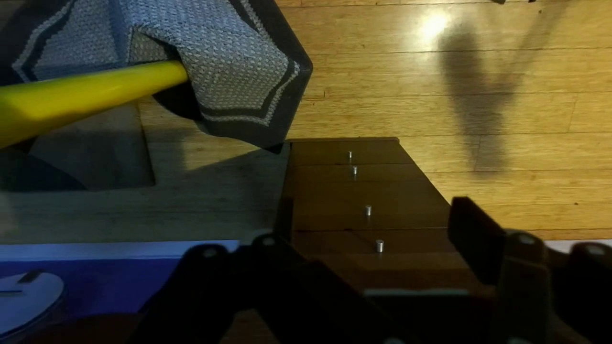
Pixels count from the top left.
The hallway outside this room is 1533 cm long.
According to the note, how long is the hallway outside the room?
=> 1533 cm
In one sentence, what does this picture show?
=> It shows a black gripper above a brown wooden piece with small metal knobs or pegs, on a wooden floor near a rumpled grey cloth and a yellow rod-like object.
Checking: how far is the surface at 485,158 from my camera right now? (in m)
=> 1.248
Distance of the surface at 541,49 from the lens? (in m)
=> 1.116
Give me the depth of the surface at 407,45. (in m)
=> 1.118
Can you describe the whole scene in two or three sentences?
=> The view looks down on a shiny wooden floor, with a grey textured cloth or mat with dark edges and a yellow rod-like object at the left. In the middle is a brown wooden piece with a line of small metal knobs or pegs. Black gripper parts run along the bottom, with a blue-purple area and a pale rounded object in the lower left corner.
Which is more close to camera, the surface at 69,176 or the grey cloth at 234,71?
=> grey cloth at 234,71
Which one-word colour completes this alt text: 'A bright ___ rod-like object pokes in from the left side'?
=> Yellow
